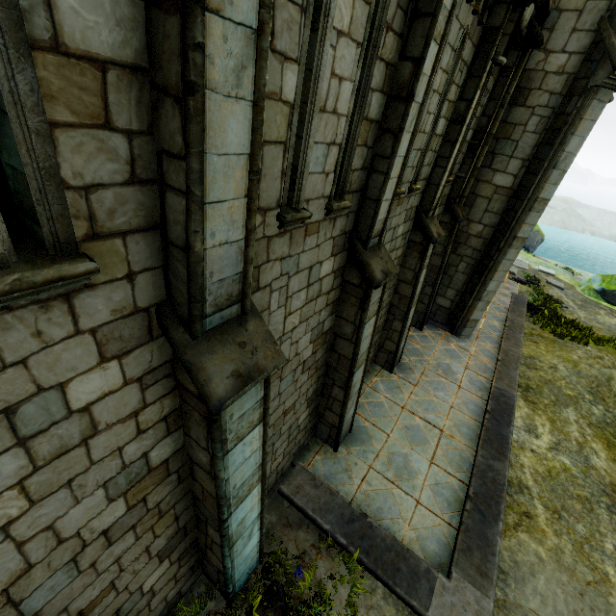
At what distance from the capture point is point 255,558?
16.3 ft

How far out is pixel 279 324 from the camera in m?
4.07

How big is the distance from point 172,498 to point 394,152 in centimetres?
507

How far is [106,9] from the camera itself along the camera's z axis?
1.43 m

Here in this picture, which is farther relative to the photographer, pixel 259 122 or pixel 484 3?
pixel 484 3

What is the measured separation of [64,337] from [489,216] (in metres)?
11.8

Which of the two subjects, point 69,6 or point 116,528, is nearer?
point 69,6

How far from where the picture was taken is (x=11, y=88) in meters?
1.31

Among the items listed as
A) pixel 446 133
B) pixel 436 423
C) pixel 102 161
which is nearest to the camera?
pixel 102 161

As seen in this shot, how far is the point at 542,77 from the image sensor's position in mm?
8438

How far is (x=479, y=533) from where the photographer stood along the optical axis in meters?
5.99

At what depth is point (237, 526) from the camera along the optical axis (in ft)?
12.9

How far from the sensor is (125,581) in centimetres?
340

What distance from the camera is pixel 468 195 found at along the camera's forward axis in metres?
10.4

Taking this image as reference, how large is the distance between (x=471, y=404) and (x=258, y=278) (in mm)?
8471

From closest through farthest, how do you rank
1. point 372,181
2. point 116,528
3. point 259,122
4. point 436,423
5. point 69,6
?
1. point 69,6
2. point 259,122
3. point 116,528
4. point 372,181
5. point 436,423

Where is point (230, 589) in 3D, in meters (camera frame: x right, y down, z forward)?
(-1.11, 4.03, 4.41)

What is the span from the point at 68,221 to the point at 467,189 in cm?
1116

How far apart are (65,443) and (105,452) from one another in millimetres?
387

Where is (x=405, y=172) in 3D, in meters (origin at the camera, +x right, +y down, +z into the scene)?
(1.81, -2.50, 5.70)

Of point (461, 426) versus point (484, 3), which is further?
point (461, 426)

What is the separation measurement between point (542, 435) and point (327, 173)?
979 cm

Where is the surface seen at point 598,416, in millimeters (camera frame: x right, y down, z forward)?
(9356, 3491, 9930)
